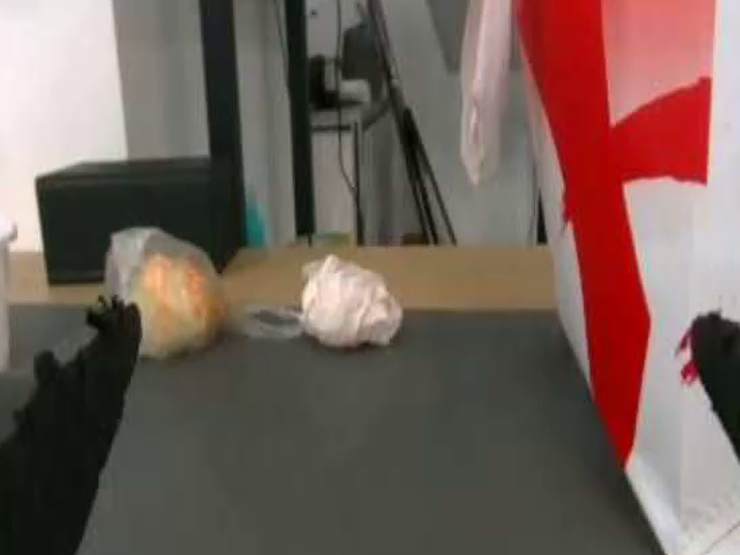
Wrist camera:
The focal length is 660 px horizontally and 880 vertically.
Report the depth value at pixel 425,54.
Around 295.7 centimeters
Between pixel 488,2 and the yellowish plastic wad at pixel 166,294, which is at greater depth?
The yellowish plastic wad at pixel 166,294
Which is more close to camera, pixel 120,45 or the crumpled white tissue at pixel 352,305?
The crumpled white tissue at pixel 352,305
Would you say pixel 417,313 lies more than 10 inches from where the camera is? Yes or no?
Yes
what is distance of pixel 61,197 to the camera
Around 73.4 centimeters
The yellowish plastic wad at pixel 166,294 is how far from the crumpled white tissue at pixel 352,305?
Around 15.3 centimeters
